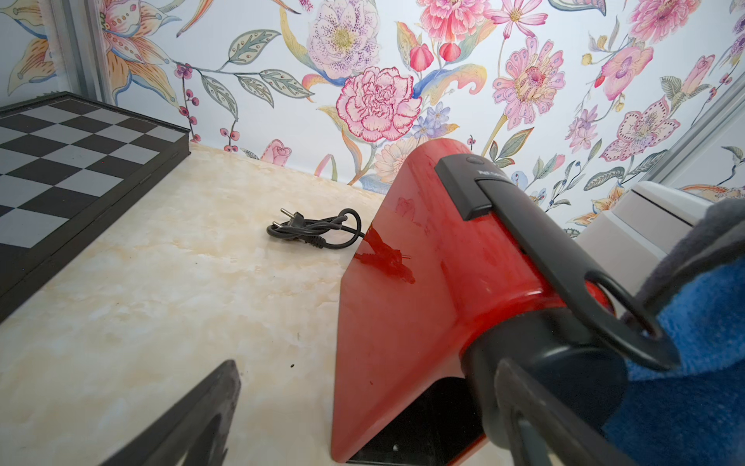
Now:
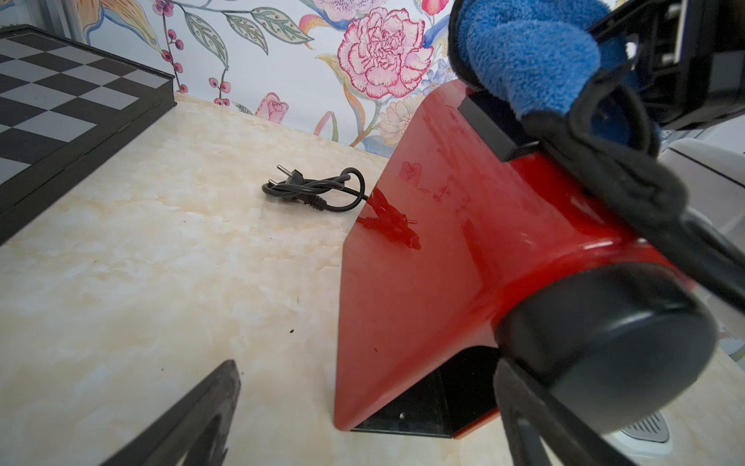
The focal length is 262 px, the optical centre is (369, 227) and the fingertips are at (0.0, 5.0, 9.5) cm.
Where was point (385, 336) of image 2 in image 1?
[380, 368]
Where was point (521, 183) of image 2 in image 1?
[478, 238]
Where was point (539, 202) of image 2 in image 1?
[492, 254]
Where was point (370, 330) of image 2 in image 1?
[366, 363]
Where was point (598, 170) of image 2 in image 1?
[525, 237]
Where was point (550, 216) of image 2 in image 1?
[500, 266]
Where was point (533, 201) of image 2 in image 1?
[488, 253]
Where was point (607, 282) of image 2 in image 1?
[537, 324]
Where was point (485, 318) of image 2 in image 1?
[455, 350]
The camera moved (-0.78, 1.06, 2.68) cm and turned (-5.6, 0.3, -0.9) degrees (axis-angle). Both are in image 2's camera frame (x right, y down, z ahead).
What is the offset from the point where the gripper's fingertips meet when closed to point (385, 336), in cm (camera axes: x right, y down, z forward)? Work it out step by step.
Match in image 1: (380, 368)
Lens distortion: small
Without the rotation = (380, 368) rotated by (5.6, -0.3, 0.9) degrees = (376, 337)
Shift in x = 376 - 385 = -9 px, too small to triangulate
Estimated depth ≈ 15.7 cm
Right of the camera ≈ 1.0 cm
Down from the camera ≈ 6.1 cm
Offset = (right, down, depth) - fingertips = (1.0, 6.1, 15.7) - (0.0, 5.0, 9.5) = (1.0, 1.1, 6.2) cm
Would the fingertips close on that exact spot? no
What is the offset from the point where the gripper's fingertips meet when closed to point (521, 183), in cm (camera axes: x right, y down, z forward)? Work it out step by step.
Match in image 1: (478, 238)
Lens distortion: small
Without the rotation = (478, 238) rotated by (5.6, -0.3, 0.9) degrees = (476, 214)
Shift in x = 476 - 521 = -45 px
Pixels from centre = 476 - 369 = 107 px
Depth = (focal length × move right - pixels from centre × move ahead) / shift = (262 × (-0.78) - 107 × 2.68) / (-45) = (-204.36 - 286.76) / (-45) = -491.12 / (-45) = 10.9 cm
Right of the camera ≈ 6.4 cm
Down from the camera ≈ -1.7 cm
Offset = (right, down, depth) - fingertips = (6.4, -1.7, 10.9) - (0.0, 5.0, 9.5) = (6.4, -6.7, 1.4) cm
Would the fingertips close on that exact spot? no
